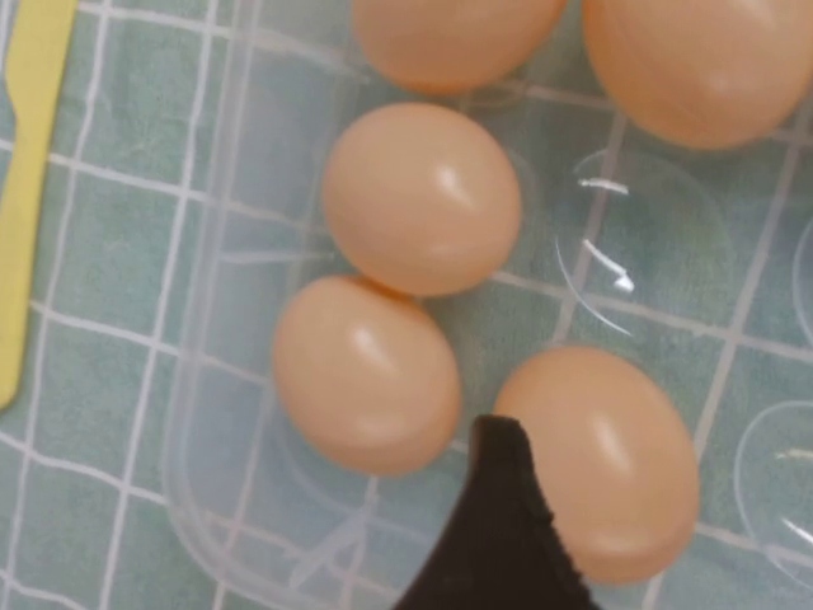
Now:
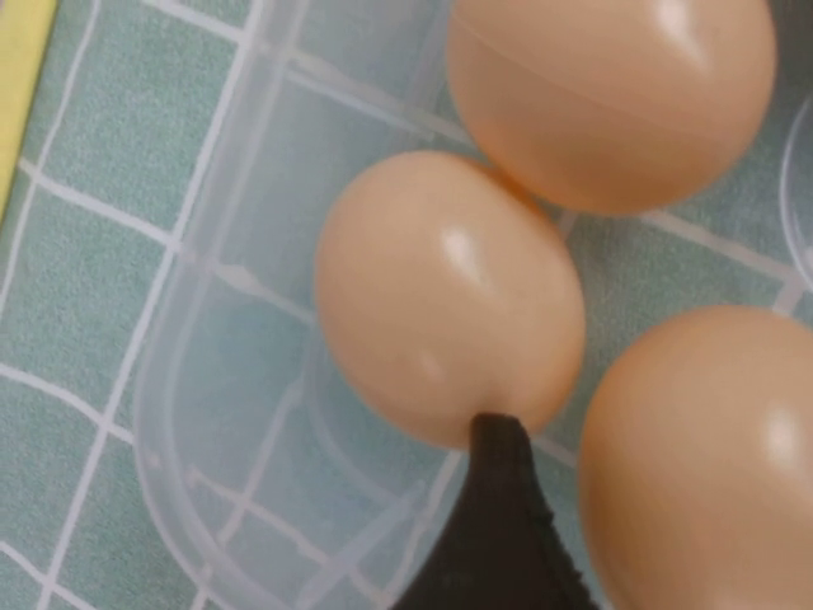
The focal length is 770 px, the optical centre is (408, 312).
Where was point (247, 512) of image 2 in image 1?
[240, 532]
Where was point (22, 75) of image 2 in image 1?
[25, 242]
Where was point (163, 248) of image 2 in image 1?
[147, 348]
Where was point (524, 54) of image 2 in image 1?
[347, 198]
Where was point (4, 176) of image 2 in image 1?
[20, 316]
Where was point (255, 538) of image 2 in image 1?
[250, 550]
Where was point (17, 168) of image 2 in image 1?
[30, 308]
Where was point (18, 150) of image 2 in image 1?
[28, 296]
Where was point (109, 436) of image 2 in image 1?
[130, 496]
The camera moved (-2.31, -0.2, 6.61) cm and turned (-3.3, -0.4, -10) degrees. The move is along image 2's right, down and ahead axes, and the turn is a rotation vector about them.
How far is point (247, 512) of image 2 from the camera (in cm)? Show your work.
Match in image 1: (240, 532)
Lens distortion: small
Corrected for the turn = (240, 532) rotated by (3.3, 0.4, 10) degrees = (217, 453)
Disparity in y = 453 - 512 = -59 px
Pixels from centre = 453 - 312 = 141 px
Depth = (focal length × move down - pixels from centre × move ahead) / disparity = (770 × (-0.2) - 141 × 6.61) / (-59) = (-154 - 932.01) / (-59) = -1086.01 / (-59) = 18.4 cm
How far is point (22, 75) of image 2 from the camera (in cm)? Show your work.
Match in image 1: (25, 242)
Lens distortion: small
Corrected for the turn = (25, 242) rotated by (3.3, 0.4, 10) degrees = (50, 132)
Disparity in y = 132 - 75 = 57 px
Pixels from centre = 132 - 312 = -180 px
Depth = (focal length × move down - pixels from centre × move ahead) / disparity = (770 × (-0.2) - (-180) × 6.61) / 57 = (-154 - (-1189.8)) / 57 = 1035.8 / 57 = 18.2 cm
